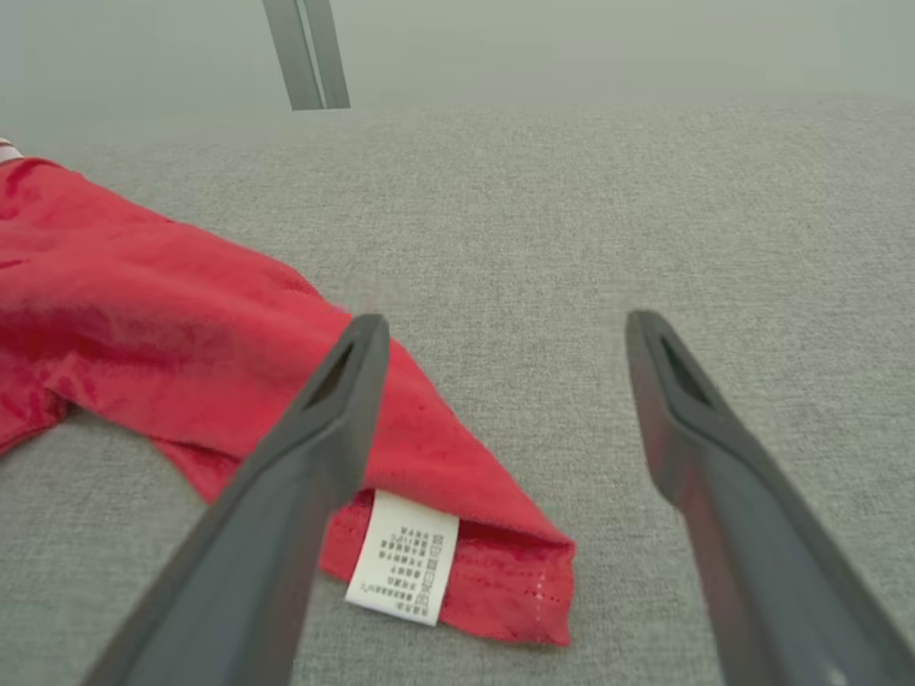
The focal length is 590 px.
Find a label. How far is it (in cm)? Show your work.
Position in the image: (397, 586)
Edge pixels: (362, 546), (449, 571)
Span in pixels = sqrt((449 - 362)**2 + (571 - 546)**2) = 91 px
Real span ~ 2.5 cm
Distance from the camera = focal length * real span / span in pixels = 590 * 2.5 / 91 = 16.2 cm
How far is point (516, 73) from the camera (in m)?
0.739
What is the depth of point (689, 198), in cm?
30.7
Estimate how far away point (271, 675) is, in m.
0.061
